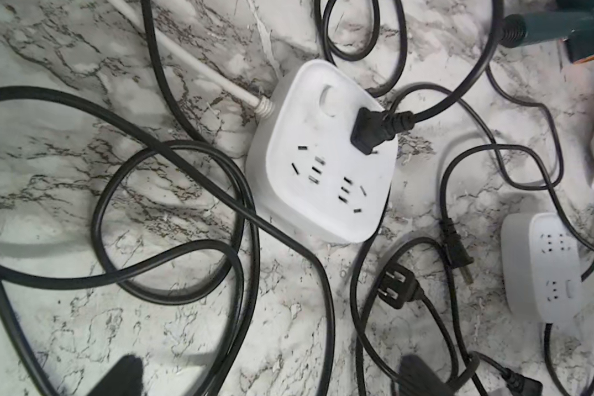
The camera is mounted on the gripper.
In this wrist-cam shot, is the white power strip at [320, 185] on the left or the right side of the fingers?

Right

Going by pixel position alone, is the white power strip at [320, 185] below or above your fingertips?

Above

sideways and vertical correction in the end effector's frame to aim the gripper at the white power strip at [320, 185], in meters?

0.034m to the right, then 0.025m down

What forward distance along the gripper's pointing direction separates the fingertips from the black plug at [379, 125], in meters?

About 0.152m

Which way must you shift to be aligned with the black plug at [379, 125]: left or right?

Right

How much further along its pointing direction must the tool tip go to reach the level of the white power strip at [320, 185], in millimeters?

About 133mm

